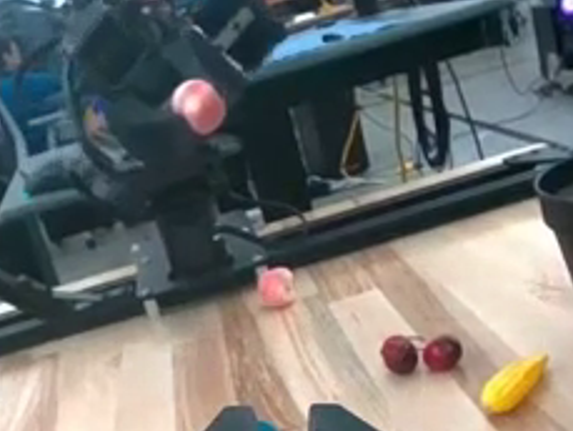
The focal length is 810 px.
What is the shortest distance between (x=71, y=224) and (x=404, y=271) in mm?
563

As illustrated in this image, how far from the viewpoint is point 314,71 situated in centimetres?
116.1

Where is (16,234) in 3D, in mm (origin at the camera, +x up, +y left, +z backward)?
(-25, 366, -1067)

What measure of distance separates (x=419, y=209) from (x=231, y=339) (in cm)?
24.8

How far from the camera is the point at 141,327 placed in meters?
0.715

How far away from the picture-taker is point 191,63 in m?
0.565

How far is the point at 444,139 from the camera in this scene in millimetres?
1637

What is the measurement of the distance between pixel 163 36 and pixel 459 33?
744mm

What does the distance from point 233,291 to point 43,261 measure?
1.423 ft

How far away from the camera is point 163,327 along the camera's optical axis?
27.60 inches

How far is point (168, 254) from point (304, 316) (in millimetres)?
167

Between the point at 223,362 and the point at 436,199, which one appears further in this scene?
the point at 436,199

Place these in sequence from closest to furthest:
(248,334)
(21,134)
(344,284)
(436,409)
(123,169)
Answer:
(436,409), (123,169), (248,334), (344,284), (21,134)

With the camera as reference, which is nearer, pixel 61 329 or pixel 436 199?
pixel 61 329

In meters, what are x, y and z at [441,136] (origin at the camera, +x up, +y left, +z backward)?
(0.149, -0.294, -1.634)

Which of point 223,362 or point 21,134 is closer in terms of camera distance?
point 223,362

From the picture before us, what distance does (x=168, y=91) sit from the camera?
0.581 meters

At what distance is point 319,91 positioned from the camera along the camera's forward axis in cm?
117.6

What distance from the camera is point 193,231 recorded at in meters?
0.746

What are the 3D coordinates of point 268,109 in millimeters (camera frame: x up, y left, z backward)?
(147, 29, -1164)

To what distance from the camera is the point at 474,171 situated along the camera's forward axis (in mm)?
852

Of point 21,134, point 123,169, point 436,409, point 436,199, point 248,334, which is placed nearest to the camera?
point 436,409

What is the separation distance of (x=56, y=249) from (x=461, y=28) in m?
0.664
